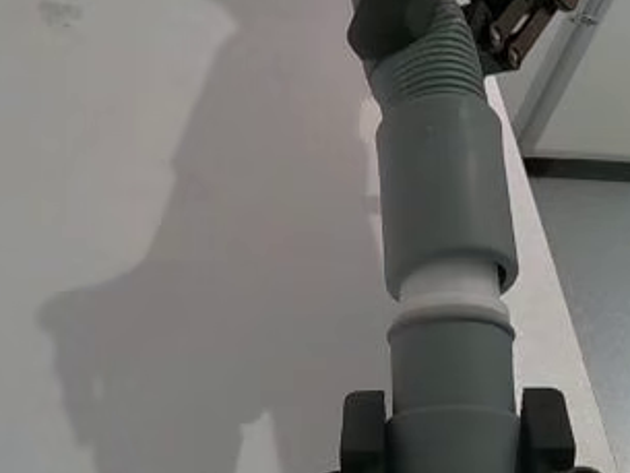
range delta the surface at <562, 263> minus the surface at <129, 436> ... 137.0 cm
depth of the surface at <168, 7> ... 40.9 cm
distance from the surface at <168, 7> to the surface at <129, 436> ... 23.6 cm
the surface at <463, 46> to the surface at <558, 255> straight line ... 148.8 cm
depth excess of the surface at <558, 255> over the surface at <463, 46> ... 141.2 cm
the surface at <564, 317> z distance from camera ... 32.9 cm
